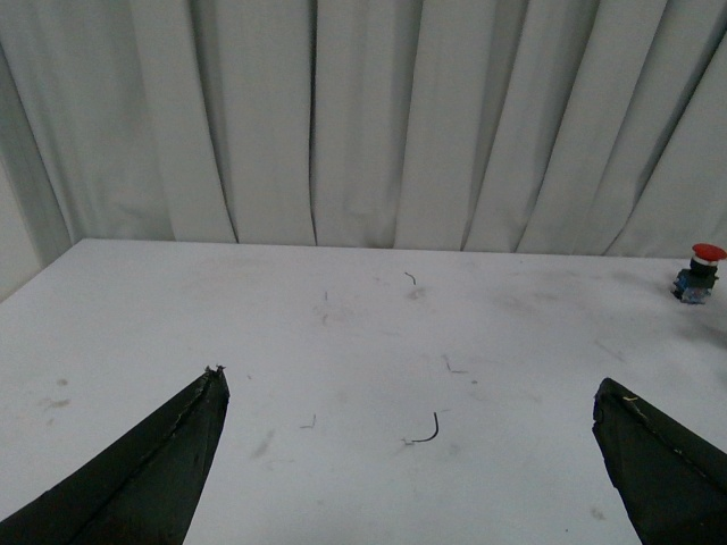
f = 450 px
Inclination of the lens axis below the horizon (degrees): 30
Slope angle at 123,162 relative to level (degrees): 80
